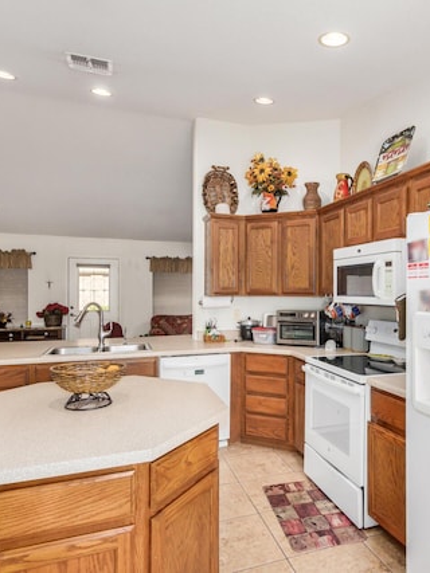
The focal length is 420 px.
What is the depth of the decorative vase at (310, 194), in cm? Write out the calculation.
Opposite edges: (312, 181), (312, 210)
True size ≈ 25.5 cm
Apparent size = 210 - 181 = 29 px
Depth = focal length * true size / apparent size = 420 * 25.5 / 29 = 369.3 cm
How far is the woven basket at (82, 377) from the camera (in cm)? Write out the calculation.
Opposite edges: (51, 377), (123, 375)
True size ≈ 26.7 cm
Apparent size = sqrt((123 - 51)^2 + (377 - 375)^2) = 72 px
Depth = focal length * true size / apparent size = 420 * 26.7 / 72 = 155.8 cm
